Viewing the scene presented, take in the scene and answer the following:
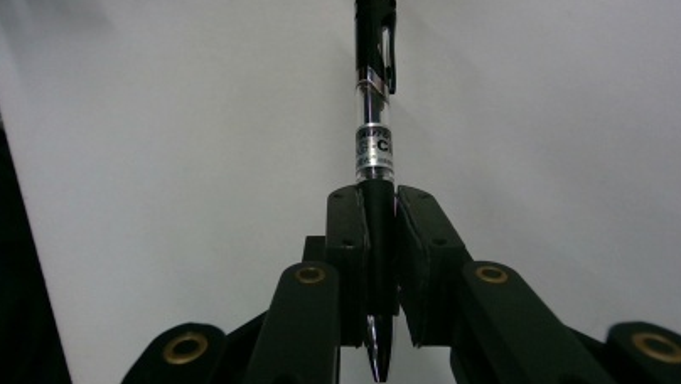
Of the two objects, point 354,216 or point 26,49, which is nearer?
point 354,216

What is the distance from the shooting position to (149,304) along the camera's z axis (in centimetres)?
16.0

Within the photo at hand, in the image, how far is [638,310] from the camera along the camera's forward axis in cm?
12.9

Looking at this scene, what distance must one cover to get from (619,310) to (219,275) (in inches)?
6.16

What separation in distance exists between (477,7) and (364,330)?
0.18 metres

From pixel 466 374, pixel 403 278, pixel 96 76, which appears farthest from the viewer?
pixel 96 76

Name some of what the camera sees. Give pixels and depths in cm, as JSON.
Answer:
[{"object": "pen", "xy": [376, 117], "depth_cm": 10.6}]

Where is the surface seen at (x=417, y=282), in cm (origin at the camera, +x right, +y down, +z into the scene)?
(1.7, 1.9, 7.9)

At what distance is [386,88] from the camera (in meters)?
0.12

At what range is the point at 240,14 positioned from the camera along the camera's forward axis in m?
0.22

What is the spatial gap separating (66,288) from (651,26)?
0.988 ft

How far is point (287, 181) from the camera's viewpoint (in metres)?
0.17

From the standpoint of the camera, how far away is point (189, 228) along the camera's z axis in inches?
6.73

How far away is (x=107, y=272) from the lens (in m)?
0.17

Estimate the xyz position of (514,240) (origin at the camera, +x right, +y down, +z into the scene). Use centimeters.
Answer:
(7.0, 1.9, 14.5)

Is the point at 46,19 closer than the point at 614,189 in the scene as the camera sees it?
No

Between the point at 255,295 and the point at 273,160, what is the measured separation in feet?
0.21

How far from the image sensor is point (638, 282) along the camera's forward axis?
133 millimetres
